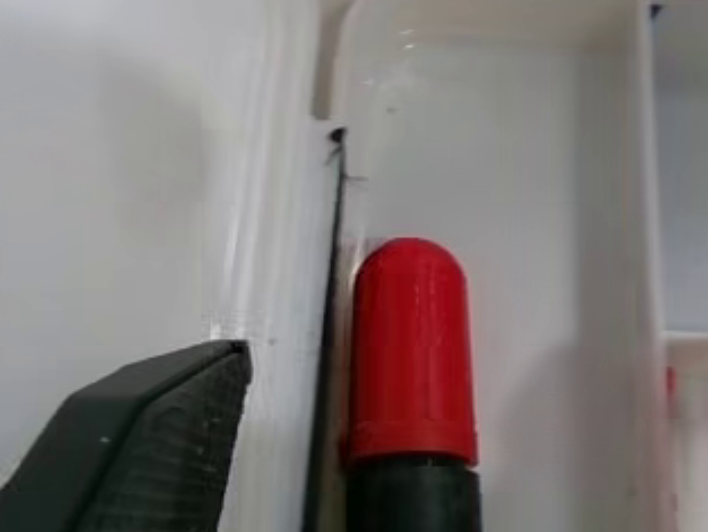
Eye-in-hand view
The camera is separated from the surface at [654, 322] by 12.3 centimetres.
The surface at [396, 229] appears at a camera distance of 14.4 centimetres.
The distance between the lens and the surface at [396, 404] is 12.2 centimetres.
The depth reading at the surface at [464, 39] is 15.7 centimetres.
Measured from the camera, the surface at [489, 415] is 13.1 centimetres away.
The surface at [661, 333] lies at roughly 12.3 centimetres from the camera.
